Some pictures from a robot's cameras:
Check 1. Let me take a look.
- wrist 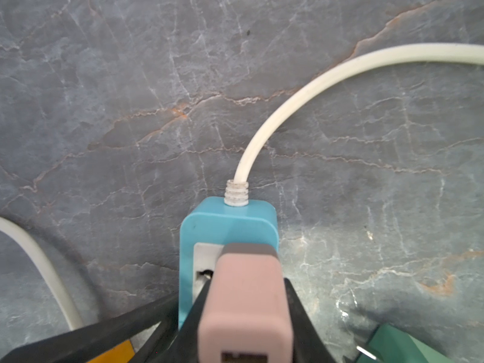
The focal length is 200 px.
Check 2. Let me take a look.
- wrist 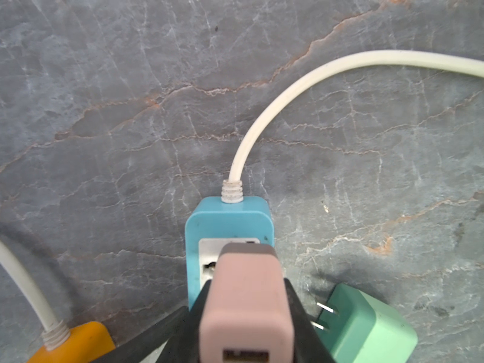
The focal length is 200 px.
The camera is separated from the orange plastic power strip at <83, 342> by 5.7 inches.
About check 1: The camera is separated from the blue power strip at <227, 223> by 3.9 inches.
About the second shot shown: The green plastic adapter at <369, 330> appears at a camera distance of 4.9 inches.
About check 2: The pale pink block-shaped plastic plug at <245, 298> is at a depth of 2.4 inches.
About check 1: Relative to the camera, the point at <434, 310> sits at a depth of 4.7 inches.
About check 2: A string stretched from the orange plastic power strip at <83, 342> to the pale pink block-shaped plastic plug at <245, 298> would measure 6.1 inches.
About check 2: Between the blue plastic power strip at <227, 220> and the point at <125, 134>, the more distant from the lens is the point at <125, 134>.
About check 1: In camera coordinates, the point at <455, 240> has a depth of 4.4 inches.
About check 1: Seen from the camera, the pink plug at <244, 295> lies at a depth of 2.5 inches.
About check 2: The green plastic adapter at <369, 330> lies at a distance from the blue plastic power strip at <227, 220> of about 4.2 inches.
